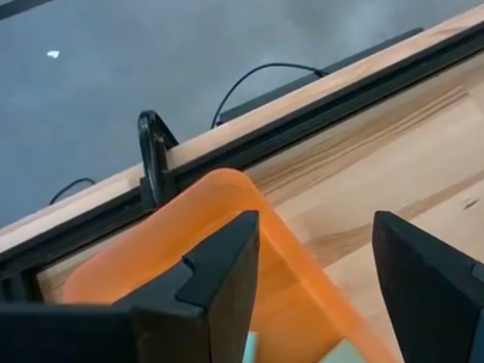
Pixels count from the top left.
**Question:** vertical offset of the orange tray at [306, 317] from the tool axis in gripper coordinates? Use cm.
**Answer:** 14.0 cm down.

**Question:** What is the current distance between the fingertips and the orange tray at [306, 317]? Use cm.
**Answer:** Approximately 18.6 cm.

